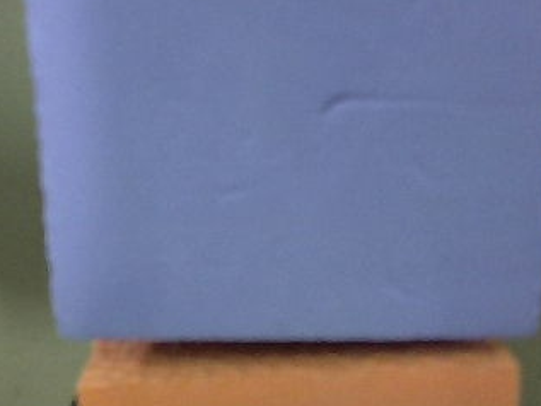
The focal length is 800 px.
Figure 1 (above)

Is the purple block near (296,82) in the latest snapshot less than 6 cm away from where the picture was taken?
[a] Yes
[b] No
[b]
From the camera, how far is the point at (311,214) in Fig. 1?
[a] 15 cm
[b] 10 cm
[b]
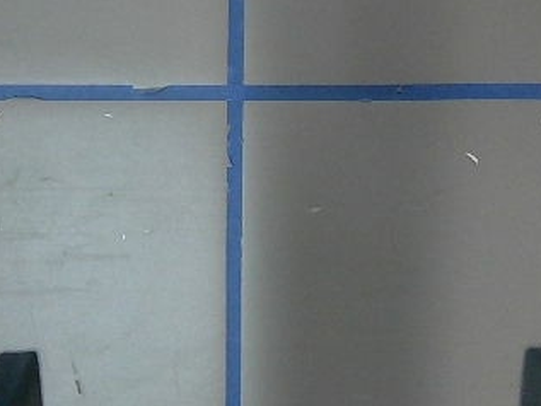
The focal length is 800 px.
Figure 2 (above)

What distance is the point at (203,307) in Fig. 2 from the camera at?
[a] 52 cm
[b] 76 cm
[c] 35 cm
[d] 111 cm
[a]
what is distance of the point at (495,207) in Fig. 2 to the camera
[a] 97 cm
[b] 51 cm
[b]
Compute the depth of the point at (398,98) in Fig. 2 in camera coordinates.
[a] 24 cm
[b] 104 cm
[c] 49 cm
[c]
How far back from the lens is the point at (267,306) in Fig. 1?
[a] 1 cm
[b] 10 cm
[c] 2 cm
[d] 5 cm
[b]
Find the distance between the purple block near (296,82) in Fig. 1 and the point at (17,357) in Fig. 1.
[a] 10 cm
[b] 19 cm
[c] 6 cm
[a]
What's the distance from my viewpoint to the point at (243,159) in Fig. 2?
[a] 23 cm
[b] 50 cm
[b]
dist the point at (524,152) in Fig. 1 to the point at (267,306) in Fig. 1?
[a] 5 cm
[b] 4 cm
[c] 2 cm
[b]
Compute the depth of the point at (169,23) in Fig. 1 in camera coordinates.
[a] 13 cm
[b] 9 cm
[b]
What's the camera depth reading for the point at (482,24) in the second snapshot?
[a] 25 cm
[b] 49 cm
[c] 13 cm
[b]
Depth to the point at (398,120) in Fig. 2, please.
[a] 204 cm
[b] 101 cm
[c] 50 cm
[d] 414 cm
[c]
